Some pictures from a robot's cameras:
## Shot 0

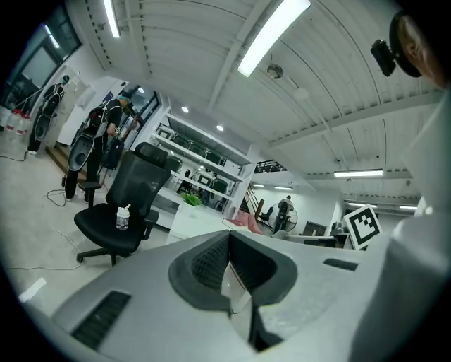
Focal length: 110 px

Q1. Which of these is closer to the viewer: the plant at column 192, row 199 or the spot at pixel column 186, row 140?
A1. the plant at column 192, row 199

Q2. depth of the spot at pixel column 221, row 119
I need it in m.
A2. 2.42 meters

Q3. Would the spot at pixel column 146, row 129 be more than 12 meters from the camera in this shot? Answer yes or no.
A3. no

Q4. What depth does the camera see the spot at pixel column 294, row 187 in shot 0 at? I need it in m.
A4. 4.64 meters

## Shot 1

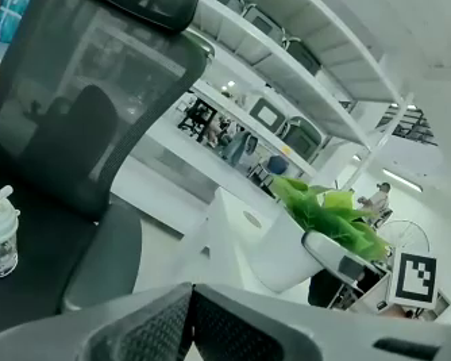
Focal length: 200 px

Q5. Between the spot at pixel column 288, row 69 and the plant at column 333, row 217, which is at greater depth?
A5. the spot at pixel column 288, row 69

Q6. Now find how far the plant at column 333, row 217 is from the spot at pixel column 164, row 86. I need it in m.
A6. 0.44 meters

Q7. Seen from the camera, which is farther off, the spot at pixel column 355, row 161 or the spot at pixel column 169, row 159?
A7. the spot at pixel column 355, row 161

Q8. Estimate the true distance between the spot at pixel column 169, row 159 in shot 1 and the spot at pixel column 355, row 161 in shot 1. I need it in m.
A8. 5.38 meters

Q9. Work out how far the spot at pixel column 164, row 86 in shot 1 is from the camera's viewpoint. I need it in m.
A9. 0.45 meters

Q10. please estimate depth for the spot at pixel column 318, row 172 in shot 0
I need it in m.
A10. 2.89 meters

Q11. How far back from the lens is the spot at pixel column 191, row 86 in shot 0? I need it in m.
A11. 1.86 meters

